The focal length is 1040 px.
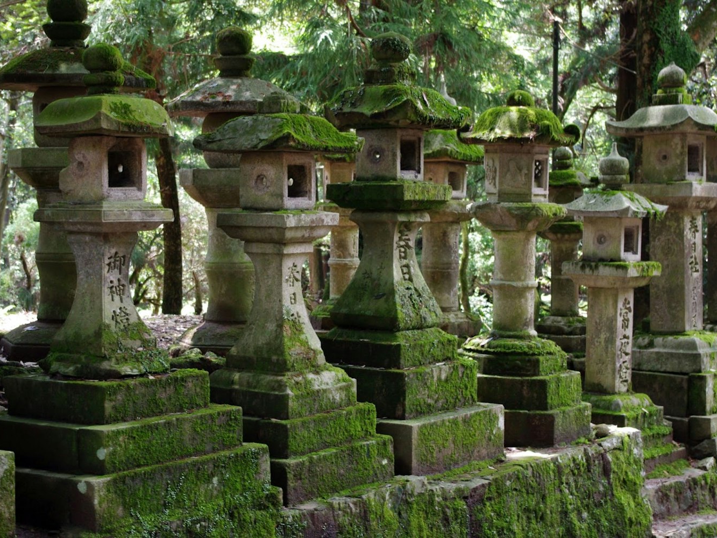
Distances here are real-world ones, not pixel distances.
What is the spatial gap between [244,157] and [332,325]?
3.20 metres

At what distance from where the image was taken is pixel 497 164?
7921mm

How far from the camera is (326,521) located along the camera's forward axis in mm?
5522

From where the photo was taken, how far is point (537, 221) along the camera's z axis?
25.1 feet

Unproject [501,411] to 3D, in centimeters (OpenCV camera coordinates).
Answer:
(97, 97, 707)

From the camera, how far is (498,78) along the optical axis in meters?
15.2

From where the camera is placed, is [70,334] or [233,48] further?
[233,48]

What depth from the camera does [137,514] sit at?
15.8 ft

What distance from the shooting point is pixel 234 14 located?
12959mm

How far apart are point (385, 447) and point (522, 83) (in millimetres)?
8289

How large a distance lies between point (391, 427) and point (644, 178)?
458cm

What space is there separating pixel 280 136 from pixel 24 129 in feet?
43.2

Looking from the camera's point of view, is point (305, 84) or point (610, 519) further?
point (305, 84)

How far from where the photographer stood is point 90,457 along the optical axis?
477cm

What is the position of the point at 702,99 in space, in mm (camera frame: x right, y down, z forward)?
(5175, -2555, 15704)

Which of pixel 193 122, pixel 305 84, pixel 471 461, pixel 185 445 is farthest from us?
pixel 193 122

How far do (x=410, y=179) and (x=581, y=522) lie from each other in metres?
2.71

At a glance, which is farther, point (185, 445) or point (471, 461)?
point (471, 461)

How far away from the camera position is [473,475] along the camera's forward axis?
6567 millimetres

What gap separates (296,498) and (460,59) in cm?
974

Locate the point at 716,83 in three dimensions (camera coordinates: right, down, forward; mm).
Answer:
(6092, -3152, 17741)

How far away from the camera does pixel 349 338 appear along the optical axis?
6.66 metres

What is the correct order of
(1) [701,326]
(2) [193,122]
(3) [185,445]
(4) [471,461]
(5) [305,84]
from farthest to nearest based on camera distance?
(2) [193,122], (5) [305,84], (1) [701,326], (4) [471,461], (3) [185,445]
